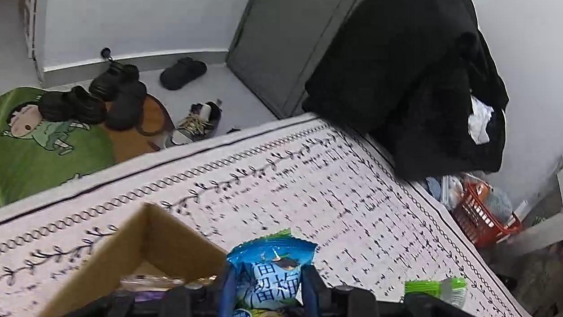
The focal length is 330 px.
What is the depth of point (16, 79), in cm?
97.8
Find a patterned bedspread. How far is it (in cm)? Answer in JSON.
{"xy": [363, 206], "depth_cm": 51.2}
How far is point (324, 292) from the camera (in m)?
0.111
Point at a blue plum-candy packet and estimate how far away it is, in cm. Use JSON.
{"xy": [266, 265], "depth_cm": 13.8}
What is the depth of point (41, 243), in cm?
29.4
